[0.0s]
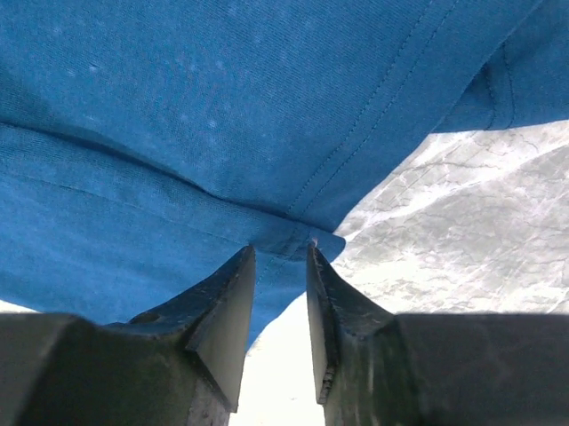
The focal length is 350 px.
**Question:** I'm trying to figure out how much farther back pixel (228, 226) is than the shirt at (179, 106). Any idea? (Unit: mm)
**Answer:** 20 mm, approximately.

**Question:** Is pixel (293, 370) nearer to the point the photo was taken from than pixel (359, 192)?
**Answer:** Nope.

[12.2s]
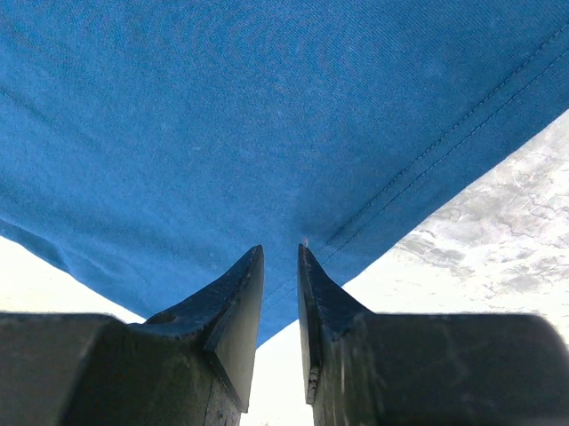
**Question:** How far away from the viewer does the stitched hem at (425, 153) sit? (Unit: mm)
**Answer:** It's 136 mm away.

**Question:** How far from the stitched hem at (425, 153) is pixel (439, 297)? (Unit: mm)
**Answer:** Just about 92 mm.

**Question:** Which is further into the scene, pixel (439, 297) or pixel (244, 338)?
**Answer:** Pixel (439, 297) lies farther out.

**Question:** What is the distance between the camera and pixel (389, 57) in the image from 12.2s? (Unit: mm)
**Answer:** Somewhere near 116 mm.

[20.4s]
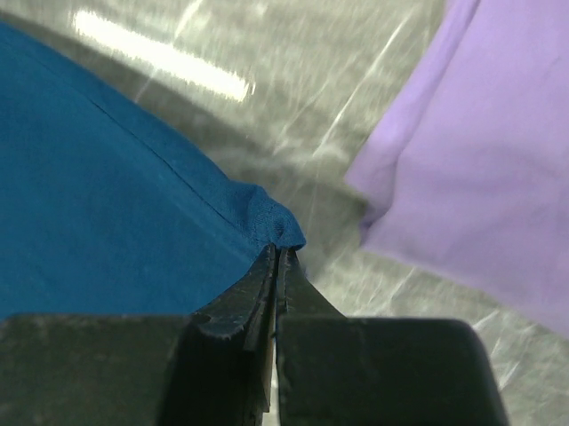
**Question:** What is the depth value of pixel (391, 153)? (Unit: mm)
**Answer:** That's 213 mm.

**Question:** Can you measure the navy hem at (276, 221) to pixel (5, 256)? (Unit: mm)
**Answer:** That's roughly 228 mm.

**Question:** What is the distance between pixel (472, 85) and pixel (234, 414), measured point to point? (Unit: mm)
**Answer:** Best guess: 203 mm.

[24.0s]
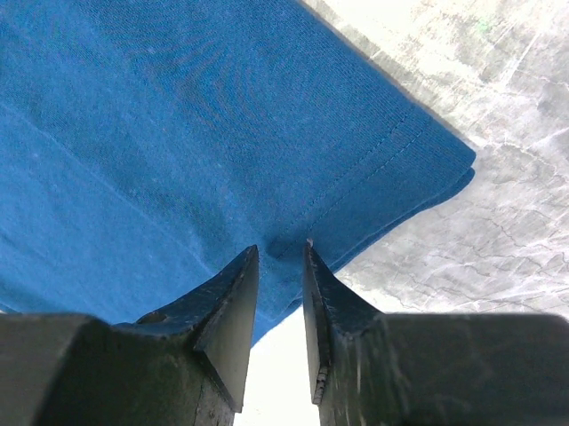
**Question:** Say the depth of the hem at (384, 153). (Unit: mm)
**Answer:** About 124 mm.

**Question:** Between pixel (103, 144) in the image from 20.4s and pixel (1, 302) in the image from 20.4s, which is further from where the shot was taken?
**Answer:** pixel (1, 302) in the image from 20.4s

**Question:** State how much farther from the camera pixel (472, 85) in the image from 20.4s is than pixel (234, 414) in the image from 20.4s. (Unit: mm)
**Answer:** The gap is 132 mm.

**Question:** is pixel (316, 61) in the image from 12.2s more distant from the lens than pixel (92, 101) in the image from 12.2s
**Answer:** Nope.

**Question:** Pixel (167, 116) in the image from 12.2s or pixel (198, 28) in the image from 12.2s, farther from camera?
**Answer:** pixel (167, 116) in the image from 12.2s

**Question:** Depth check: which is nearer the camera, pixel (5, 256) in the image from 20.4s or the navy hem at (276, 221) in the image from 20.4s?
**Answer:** The navy hem at (276, 221) in the image from 20.4s is closer to the camera.

